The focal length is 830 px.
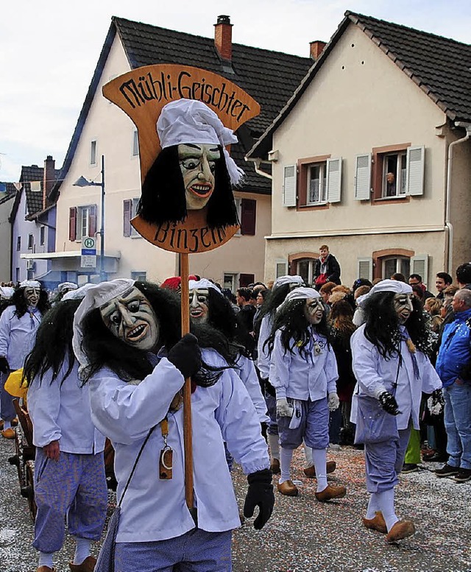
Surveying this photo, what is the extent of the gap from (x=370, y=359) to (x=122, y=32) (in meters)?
24.7

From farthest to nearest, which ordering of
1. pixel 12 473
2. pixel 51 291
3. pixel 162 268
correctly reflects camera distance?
pixel 162 268, pixel 51 291, pixel 12 473

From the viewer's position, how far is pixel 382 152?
19578 mm

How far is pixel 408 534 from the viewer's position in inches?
231

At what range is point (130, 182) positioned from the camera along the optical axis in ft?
95.1

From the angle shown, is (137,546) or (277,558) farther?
(277,558)

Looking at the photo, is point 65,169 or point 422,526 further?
point 65,169

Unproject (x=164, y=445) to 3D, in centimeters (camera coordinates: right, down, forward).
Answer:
(-28, 62, 325)

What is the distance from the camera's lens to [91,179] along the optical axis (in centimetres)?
3262

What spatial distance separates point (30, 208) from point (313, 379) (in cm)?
3856

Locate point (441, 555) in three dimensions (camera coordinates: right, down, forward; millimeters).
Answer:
(1438, 1876, 5801)

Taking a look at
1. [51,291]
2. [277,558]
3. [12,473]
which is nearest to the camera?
[277,558]

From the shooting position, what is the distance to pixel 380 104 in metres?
19.5

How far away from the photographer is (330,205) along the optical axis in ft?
68.9

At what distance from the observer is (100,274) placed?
1112 inches

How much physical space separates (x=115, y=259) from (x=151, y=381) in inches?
1054

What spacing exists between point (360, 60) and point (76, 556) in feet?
55.2

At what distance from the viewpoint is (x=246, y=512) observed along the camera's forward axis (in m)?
3.34

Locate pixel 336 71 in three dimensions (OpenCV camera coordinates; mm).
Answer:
(2507, -5325, 20641)

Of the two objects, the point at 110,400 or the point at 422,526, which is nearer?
the point at 110,400

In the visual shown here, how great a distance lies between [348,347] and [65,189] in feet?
86.8

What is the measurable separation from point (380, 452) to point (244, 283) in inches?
868

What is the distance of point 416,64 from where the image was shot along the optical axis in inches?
757
